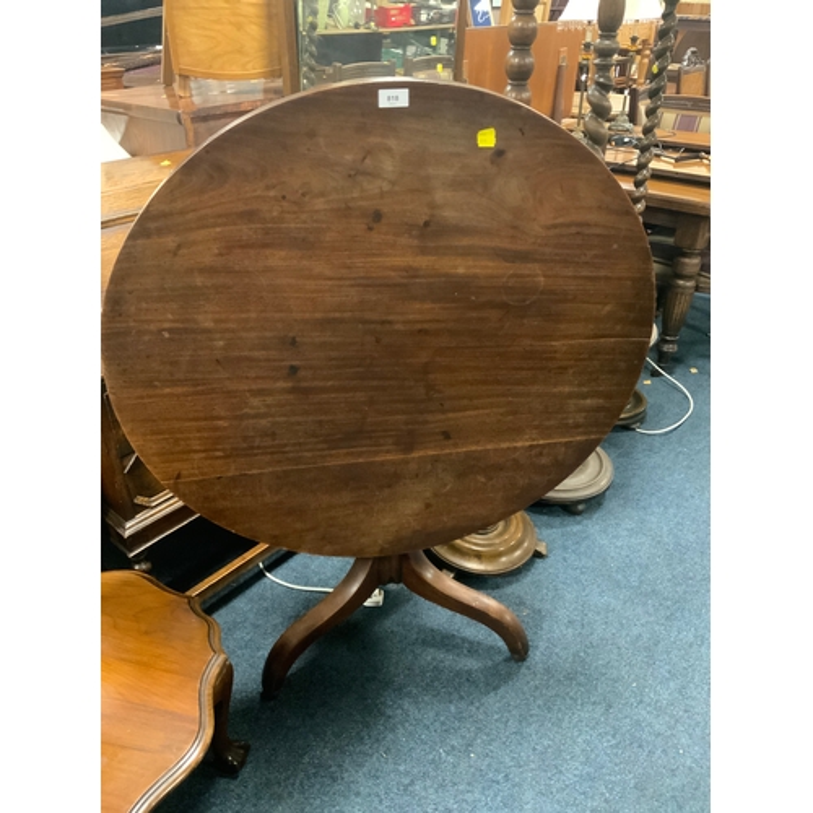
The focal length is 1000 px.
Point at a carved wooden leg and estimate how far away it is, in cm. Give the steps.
Position in the image: (682, 283)
Opposite edges: (662, 366), (696, 218)
Size in pixels = √((696 − 662)² + (366 − 218)²) = 152 px
True size ≈ 54.3 cm
Distance = focal length × true size / size in pixels = 1000 × 54.3 / 152 = 357.2 cm
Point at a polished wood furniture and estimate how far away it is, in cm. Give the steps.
Position in the image: (376, 327)
Opposite edges: (152, 469), (615, 186)
Size in pixels = √((615 − 152)² + (469 − 186)²) = 543 px
True size ≈ 101.6 cm
Distance = focal length × true size / size in pixels = 1000 × 101.6 / 543 = 187.1 cm
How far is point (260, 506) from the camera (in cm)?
196.2
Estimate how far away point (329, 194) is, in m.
1.784
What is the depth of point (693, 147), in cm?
375.3
